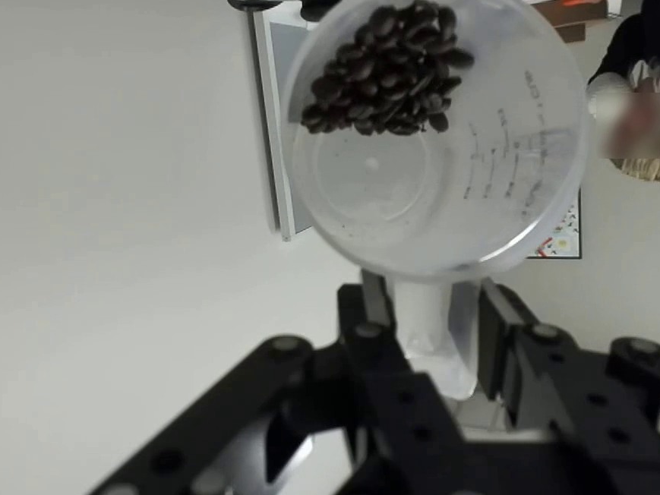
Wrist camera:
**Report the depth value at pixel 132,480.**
8.5 cm

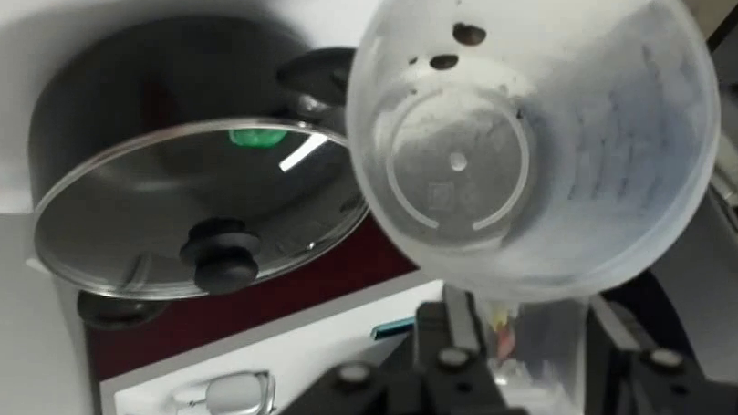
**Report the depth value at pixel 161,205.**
47.9 cm

